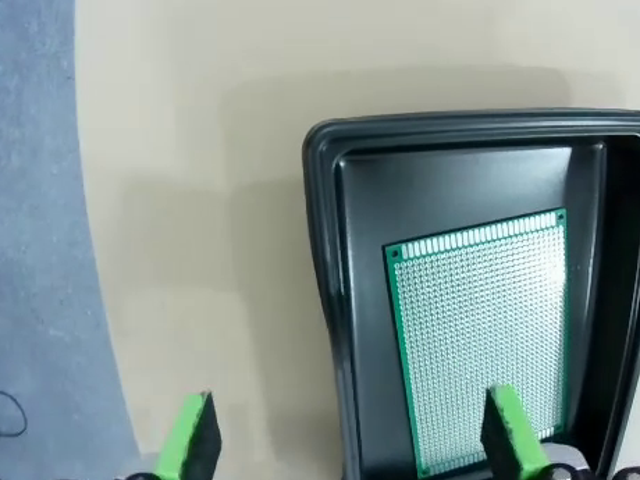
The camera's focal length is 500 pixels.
distance camera to the bare counter at column 213, row 116 (cm): 17.0
distance camera to the board at column 479, row 337 (cm): 20.6
distance camera to the tray at column 365, row 323 (cm): 19.6
distance camera to the surface at column 88, row 437 (cm): 116.9
distance camera to the surface at column 192, row 206 (cm): 17.8
distance camera to the surface at column 230, row 187 (cm): 17.8
camera-to-surface at column 116, row 195 distance (cm): 17.3
estimated depth of the surface at column 440, row 209 (cm): 18.9
